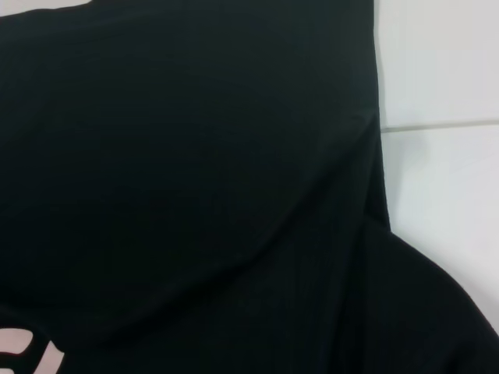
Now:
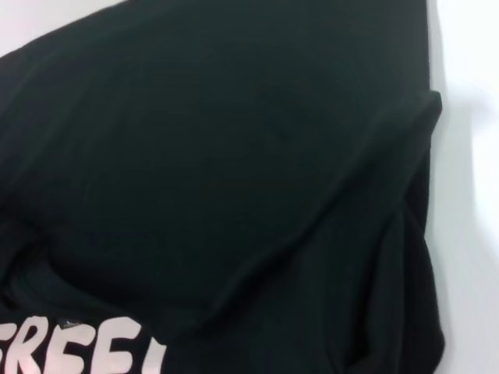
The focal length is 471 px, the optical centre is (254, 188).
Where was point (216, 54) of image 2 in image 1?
[163, 169]
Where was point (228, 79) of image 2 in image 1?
[176, 203]
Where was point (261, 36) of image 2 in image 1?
[222, 157]
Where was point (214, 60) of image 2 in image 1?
[160, 176]
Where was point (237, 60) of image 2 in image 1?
[190, 181]
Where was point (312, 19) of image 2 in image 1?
[284, 150]
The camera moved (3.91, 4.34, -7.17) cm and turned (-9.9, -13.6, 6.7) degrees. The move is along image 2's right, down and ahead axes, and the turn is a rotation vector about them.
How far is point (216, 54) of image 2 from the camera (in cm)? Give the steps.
In image 1: (163, 169)
Lens distortion: small
Without the rotation = (163, 169) rotated by (9.9, 13.6, -6.7) degrees = (269, 91)
Shift in x = 269 - 216 = 53 px
Pixels from centre = 269 - 254 = 15 px
Depth = (focal length × move right - pixels from centre × move ahead) / shift = (471 × 3.91 - 15 × (-7.17)) / 53 = (1841.61 - (-107.55)) / 53 = 1949.16 / 53 = 36.8 cm
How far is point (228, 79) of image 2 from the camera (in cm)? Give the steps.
In image 1: (176, 203)
Lens distortion: small
Without the rotation = (176, 203) rotated by (9.9, 13.6, -6.7) degrees = (286, 124)
Shift in x = 286 - 228 = 58 px
Pixels from centre = 286 - 254 = 32 px
Depth = (focal length × move right - pixels from centre × move ahead) / shift = (471 × 3.91 - 32 × (-7.17)) / 58 = (1841.61 - (-229.44)) / 58 = 2071.05 / 58 = 35.7 cm
